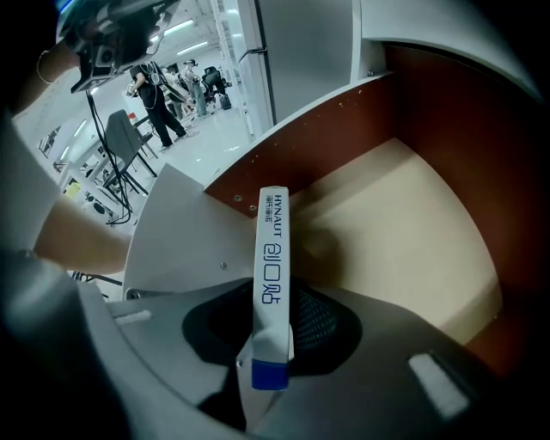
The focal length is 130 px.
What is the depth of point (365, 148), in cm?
14.5
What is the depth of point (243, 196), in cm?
17.6
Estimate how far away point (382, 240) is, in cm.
11.7
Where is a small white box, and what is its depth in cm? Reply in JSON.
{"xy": [272, 245], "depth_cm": 9.3}
